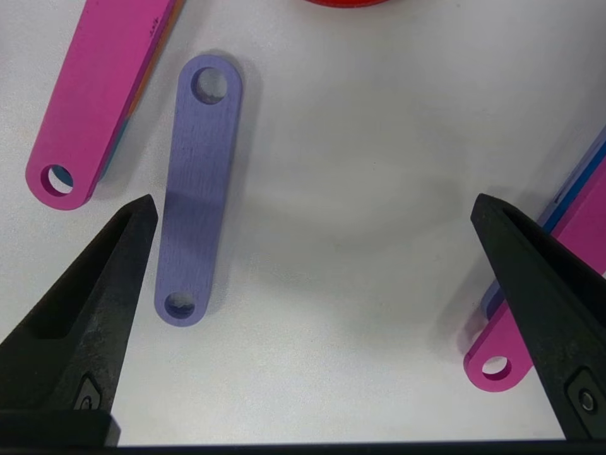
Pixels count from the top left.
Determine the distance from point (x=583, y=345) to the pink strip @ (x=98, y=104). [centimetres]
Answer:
About 12.8 cm
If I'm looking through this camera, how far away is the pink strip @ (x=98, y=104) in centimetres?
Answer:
About 11.3 cm
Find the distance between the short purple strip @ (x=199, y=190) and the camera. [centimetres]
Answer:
About 12.5 cm
